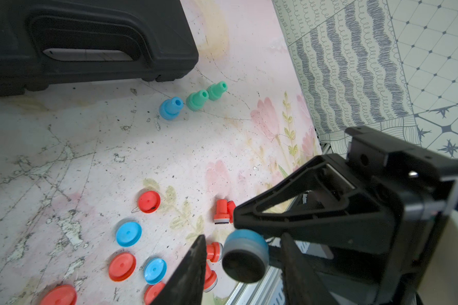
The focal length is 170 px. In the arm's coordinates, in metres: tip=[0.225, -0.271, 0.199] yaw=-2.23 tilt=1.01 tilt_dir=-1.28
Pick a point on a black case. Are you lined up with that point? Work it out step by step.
Black case: at (141, 26)
Where the gripper would land if it went straight down: (244, 244)
Error right in the picture ~ -0.054 m
Error up in the picture ~ 0.201 m
Picture right, in the arm's axes = (cos(yaw), sin(yaw)) = (cos(-2.23), sin(-2.23)) = (-0.612, -0.790)
Picture up, in the arm's axes = (-sin(yaw), cos(yaw)) = (0.790, -0.612)
Move = error right * picture right + error up * picture up = -0.054 * (-0.612, -0.790) + 0.201 * (0.790, -0.612) = (0.192, -0.080) m
Target = tip + move = (0.225, -0.271) + (0.192, -0.080) = (0.417, -0.351) m
Length of the move = sqrt(0.192**2 + (-0.080)**2) = 0.208 m
Lined up (within 0.02 m)? 0.208 >= 0.02, so no
